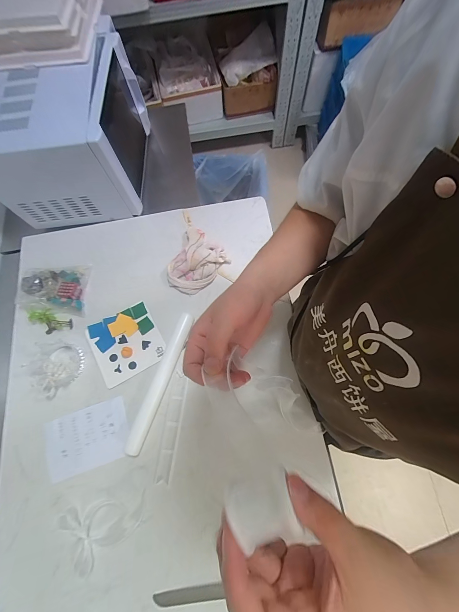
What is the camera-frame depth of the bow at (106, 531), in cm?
51.5
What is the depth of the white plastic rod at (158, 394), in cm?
59.9
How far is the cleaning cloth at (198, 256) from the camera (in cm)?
67.5
